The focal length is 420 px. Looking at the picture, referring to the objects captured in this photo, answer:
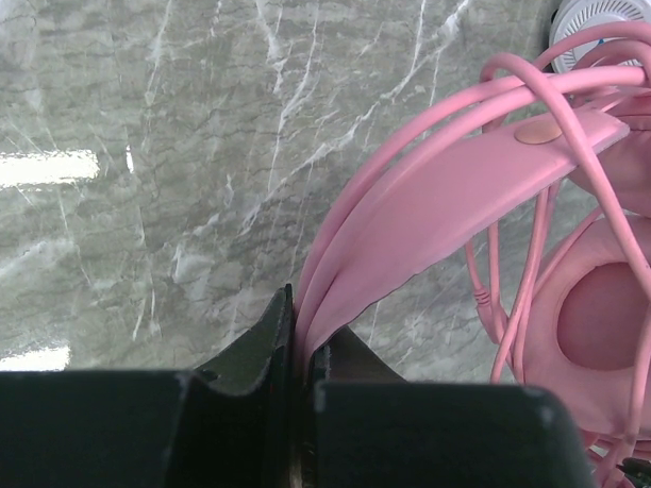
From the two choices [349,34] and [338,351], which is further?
[349,34]

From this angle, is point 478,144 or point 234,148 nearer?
point 478,144

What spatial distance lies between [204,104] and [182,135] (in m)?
0.022

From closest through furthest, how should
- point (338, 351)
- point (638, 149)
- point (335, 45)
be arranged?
1. point (338, 351)
2. point (638, 149)
3. point (335, 45)

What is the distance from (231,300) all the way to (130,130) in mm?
114

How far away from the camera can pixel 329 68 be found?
10.70 inches

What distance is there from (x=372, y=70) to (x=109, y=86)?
0.539ft

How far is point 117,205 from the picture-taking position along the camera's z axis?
23.0 cm

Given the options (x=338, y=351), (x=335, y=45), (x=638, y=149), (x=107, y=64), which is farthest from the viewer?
(x=335, y=45)

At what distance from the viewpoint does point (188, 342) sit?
0.253 meters

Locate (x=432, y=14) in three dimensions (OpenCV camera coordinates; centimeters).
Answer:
(7.7, -16.6, 30.0)

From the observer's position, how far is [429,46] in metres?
0.301

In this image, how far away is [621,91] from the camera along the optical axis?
116 mm

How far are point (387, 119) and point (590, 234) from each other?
15.0cm

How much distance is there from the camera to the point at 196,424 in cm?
3.7

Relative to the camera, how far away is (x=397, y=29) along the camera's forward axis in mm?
289

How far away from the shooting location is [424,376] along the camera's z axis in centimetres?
33.2

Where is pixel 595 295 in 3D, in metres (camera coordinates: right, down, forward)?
(0.130, 0.025, 0.197)

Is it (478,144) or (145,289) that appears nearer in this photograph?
(478,144)

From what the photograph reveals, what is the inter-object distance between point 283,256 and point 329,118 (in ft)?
0.314

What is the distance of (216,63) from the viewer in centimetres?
24.3

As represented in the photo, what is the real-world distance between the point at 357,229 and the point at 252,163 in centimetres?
17.0

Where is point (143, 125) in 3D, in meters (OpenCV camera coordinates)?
(-0.101, -0.065, 0.231)
